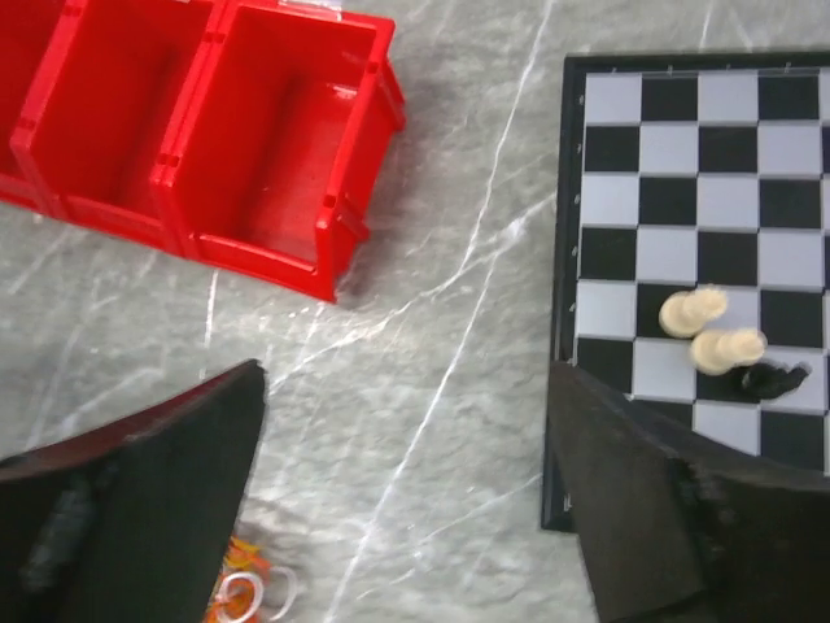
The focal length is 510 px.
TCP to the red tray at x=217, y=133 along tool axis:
9.3 inches
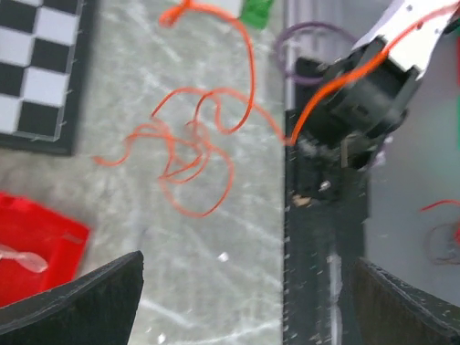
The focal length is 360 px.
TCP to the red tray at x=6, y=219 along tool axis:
4.5 inches
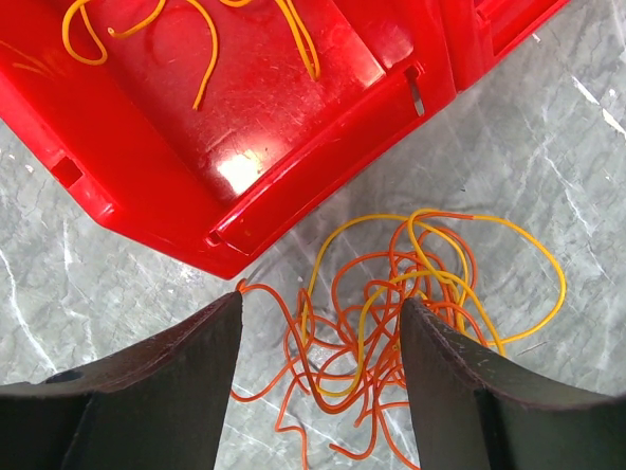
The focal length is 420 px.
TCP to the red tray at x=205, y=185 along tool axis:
2.6 inches
